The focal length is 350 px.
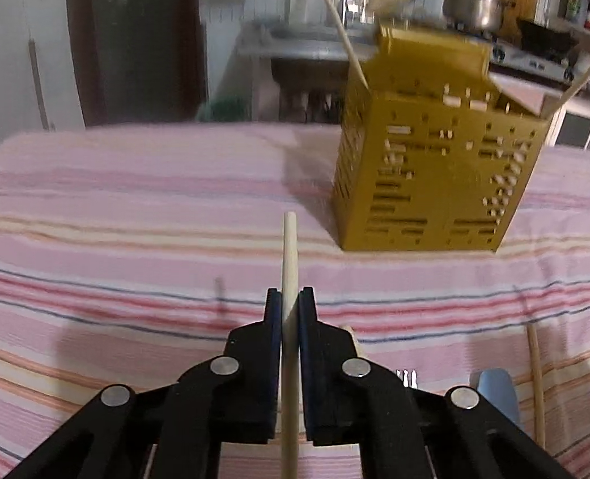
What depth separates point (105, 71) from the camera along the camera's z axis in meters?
1.319

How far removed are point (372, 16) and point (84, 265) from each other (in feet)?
4.750

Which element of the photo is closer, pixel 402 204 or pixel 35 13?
pixel 402 204

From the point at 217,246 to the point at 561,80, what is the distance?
1477 millimetres

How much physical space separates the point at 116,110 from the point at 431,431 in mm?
1791

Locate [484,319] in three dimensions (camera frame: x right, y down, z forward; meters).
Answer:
(0.138, 0.061, 0.225)

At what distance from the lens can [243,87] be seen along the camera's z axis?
56.87 inches

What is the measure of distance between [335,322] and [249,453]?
10.2 cm

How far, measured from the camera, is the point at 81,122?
1454 millimetres

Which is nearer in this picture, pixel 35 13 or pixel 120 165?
pixel 120 165

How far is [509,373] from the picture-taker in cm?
19.1

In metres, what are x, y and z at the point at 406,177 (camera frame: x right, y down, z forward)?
(0.078, -0.042, 0.233)

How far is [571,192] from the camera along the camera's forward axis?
14.26 inches

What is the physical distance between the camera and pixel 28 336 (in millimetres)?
181

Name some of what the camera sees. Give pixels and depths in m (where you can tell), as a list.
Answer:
- bench [108, 249]: 0.250 m
- light blue spoon [496, 390]: 0.175 m
- fork [407, 376]
- pale wooden chopstick [289, 260]: 0.139 m

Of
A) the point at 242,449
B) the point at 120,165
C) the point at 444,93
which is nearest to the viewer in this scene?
the point at 242,449

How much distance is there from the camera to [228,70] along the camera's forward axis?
138.8 centimetres

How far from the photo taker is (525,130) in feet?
0.683
